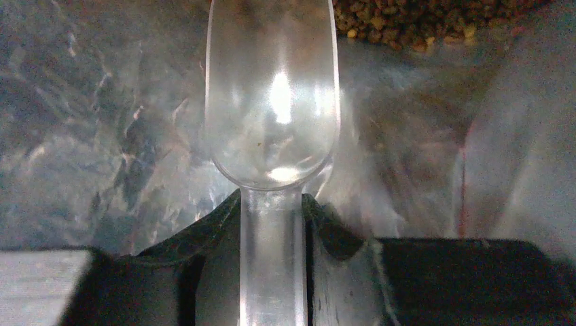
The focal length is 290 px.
- Depth to pixel [274, 187], please. I need it in inches.
= 5.1
- Estimate depth: pixel [257, 50]. I need it in inches.
= 5.4
- Which is further off, pixel [289, 168] or pixel [405, 278]?
= pixel [289, 168]
